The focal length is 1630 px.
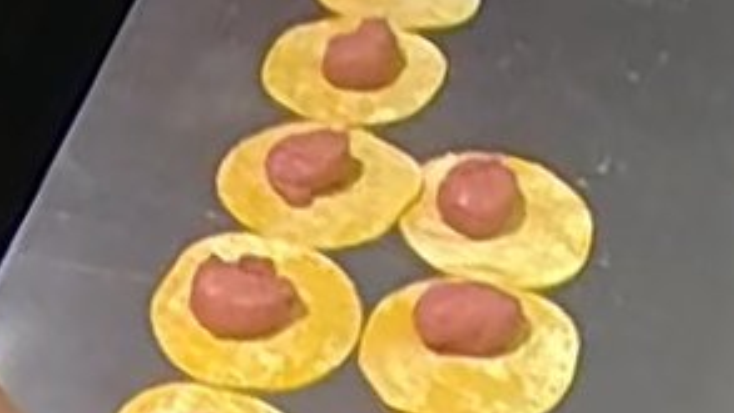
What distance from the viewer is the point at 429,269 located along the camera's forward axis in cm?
69.4

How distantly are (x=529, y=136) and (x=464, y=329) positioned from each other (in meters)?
0.156

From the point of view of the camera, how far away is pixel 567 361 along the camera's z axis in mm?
660

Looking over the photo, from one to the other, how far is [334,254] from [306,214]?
0.099ft

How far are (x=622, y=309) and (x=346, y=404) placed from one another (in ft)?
0.439

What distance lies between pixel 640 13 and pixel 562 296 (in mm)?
204

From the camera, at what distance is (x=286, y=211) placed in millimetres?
719

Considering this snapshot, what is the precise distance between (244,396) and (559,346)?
131 mm

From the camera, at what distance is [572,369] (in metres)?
0.660

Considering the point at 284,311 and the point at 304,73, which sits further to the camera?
the point at 304,73

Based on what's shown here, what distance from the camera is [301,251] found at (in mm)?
693

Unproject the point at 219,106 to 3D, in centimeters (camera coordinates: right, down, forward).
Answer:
(-7.1, -4.8, 78.0)

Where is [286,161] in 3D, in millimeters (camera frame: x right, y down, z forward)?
(-36, -20, 731)

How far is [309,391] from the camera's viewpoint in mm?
635

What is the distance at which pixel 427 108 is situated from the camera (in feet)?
2.654

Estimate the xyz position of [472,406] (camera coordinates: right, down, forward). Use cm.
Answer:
(4.1, 7.7, 63.3)

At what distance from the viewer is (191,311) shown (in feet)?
2.171

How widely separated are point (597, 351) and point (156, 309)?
182 millimetres

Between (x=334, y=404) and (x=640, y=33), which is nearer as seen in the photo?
(x=334, y=404)

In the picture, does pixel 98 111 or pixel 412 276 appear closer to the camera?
pixel 412 276

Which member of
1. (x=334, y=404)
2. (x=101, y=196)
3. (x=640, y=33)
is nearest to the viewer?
(x=334, y=404)

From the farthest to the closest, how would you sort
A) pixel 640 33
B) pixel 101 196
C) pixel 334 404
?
pixel 640 33
pixel 101 196
pixel 334 404

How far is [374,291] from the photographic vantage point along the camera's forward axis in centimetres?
68.7
